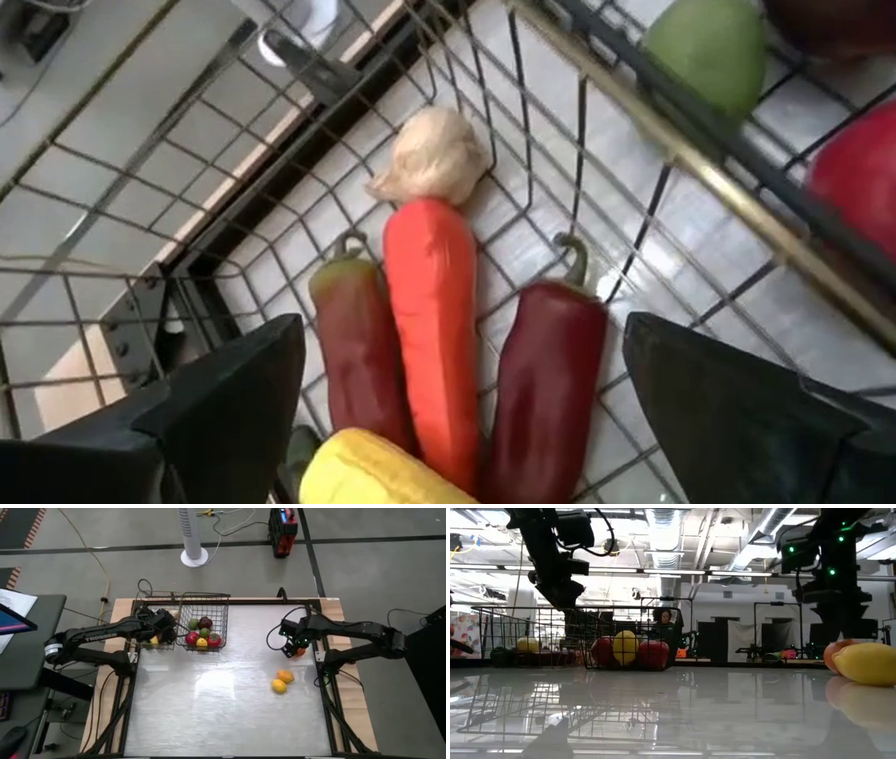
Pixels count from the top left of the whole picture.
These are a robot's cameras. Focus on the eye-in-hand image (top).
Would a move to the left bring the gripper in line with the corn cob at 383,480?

Yes

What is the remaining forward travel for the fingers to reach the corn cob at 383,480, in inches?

Around 2 inches

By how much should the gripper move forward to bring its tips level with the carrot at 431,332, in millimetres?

Around 91 millimetres

